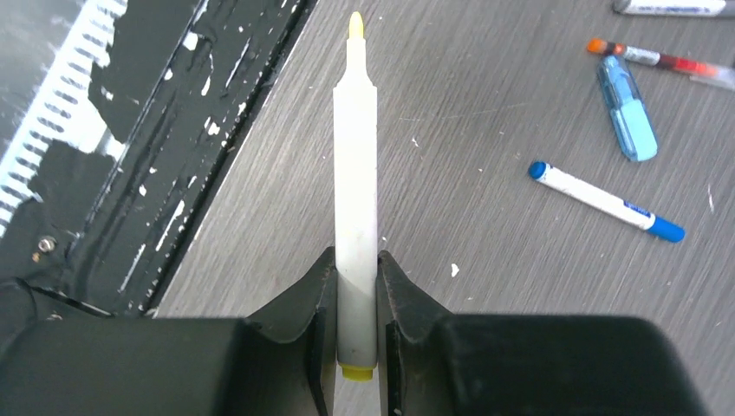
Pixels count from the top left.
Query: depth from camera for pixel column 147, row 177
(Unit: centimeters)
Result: 26.9cm
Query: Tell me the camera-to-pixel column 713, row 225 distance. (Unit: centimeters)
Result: 32.8cm
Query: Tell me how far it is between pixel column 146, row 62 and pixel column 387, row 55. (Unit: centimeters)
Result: 17.4cm
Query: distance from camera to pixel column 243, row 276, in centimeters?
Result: 28.1cm
